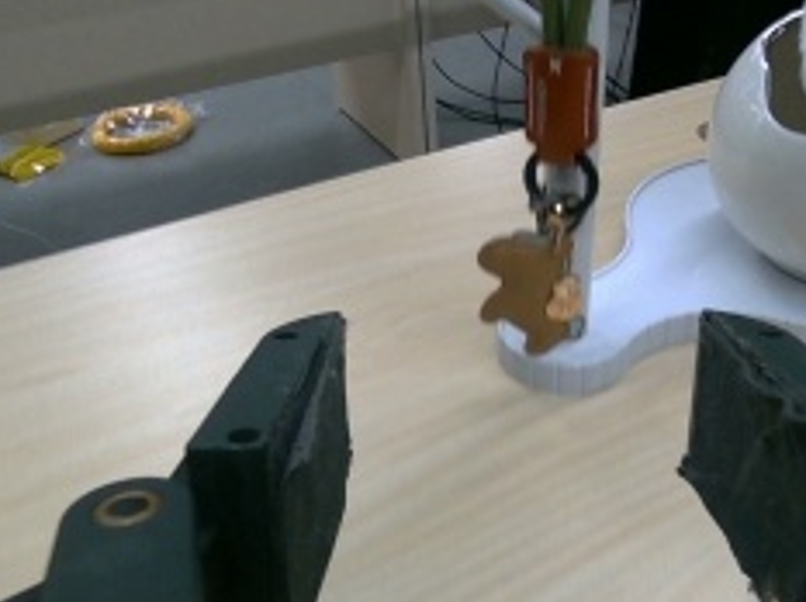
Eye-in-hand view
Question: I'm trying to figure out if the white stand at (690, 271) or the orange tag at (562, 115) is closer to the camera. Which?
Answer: orange tag

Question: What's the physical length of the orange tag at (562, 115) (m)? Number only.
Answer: 0.038

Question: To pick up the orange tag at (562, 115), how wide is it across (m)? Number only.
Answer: 0.023

